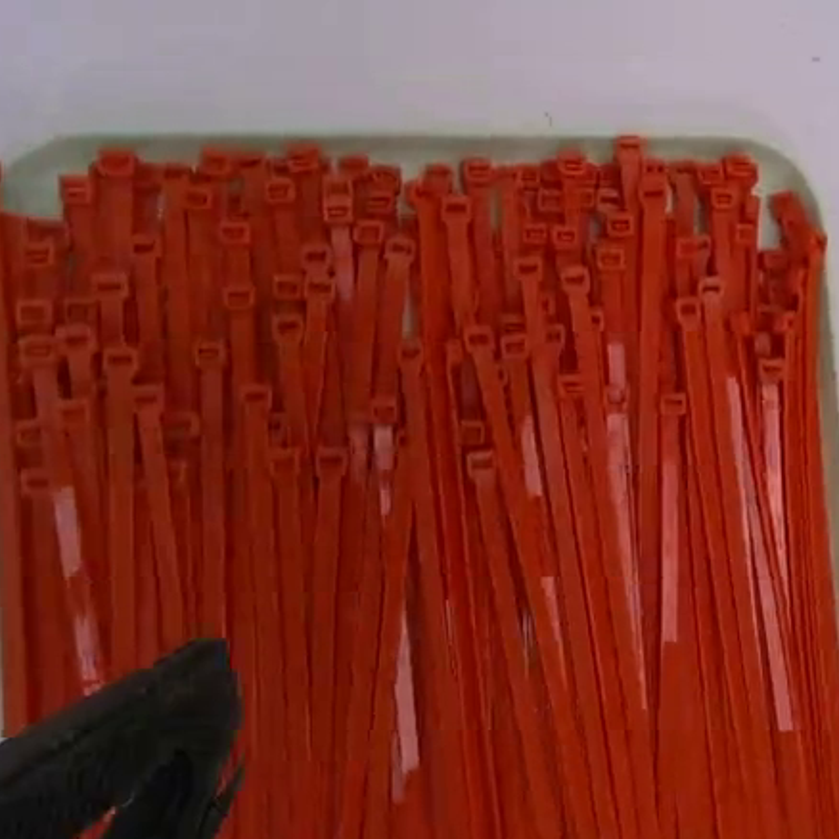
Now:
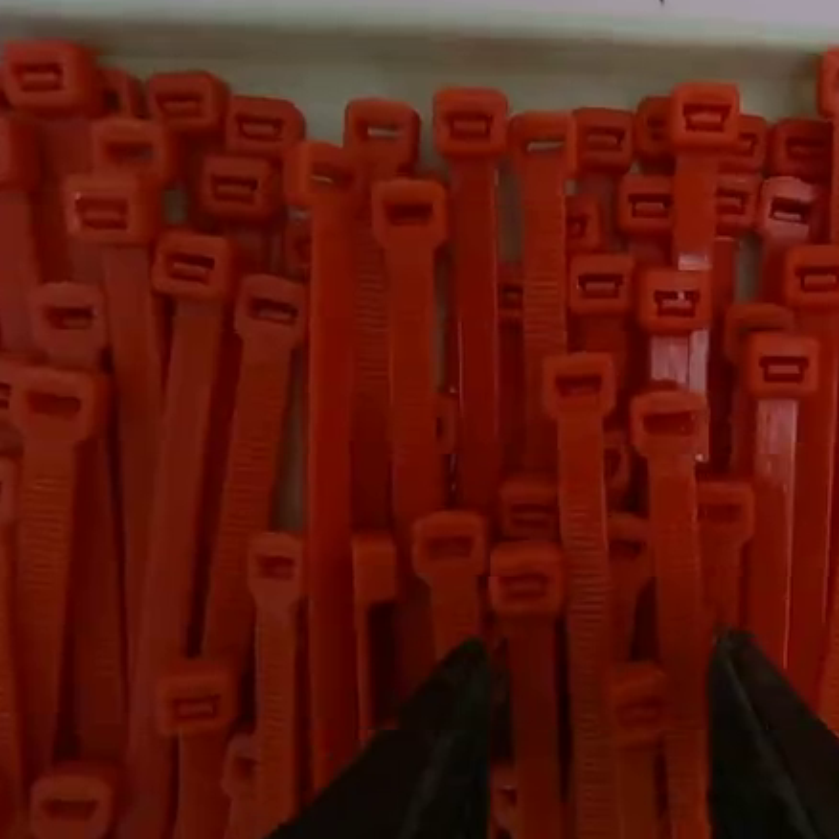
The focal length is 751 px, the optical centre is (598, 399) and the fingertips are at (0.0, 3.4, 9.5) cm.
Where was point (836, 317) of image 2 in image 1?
[628, 240]
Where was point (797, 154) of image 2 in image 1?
[609, 178]
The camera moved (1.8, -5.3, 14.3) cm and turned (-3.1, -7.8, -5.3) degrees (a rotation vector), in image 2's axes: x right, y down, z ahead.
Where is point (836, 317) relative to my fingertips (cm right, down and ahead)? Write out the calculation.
Same point in image 1: (628, 240)
Lens distortion: small
Corrected for the turn = (628, 240) rotated by (3.1, 7.8, 5.3) degrees = (750, 202)
Disparity in y = 202 - 317 = -115 px
Pixels from centre = 202 - 399 = -197 px
Depth = (focal length · move down - pixels from centre · move ahead) / disparity = (751 · (-5.3) - (-197) · 14.3) / (-115) = (-3980.3 - (-2817.1)) / (-115) = -1163.2 / (-115) = 10.1 cm
Right of the camera = (x - centre x) · depth / focal length = (836 - 598) · 10.1 / 751 = 3.2 cm
Down from the camera = (y - centre y) · depth / focal length = (317 - 399) · 10.1 / 751 = -1.1 cm
From the fingertips = (right, down, depth) - fingertips = (3.2, -1.1, 10.1) - (0.0, 3.4, 9.5) = (3.2, -4.5, 0.6) cm
Would the fingertips close on that exact spot? no
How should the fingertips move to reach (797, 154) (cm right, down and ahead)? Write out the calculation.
Same point in image 1: (609, 178)
Lens distortion: small
Corrected for the turn = (609, 178) rotated by (3.1, 7.8, 5.3) degrees = (736, 137)
Disparity in x = 736 - 797 = -61 px
Pixels from centre = 736 - 598 = 138 px
Depth = (focal length · move right - pixels from centre · move ahead) / disparity = (751 · 1.8 - 138 · 14.3) / (-61) = (1351.8 - 1973.4) / (-61) = -621.6 / (-61) = 10.2 cm
Right of the camera = (x - centre x) · depth / focal length = (797 - 598) · 10.2 / 751 = 2.7 cm
Down from the camera = (y - centre y) · depth / focal length = (154 - 399) · 10.2 / 751 = -3.3 cm
From the fingertips = (right, down, depth) - fingertips = (2.7, -3.3, 10.2) - (0.0, 3.4, 9.5) = (2.7, -6.7, 0.7) cm
Would the fingertips close on that exact spot? no
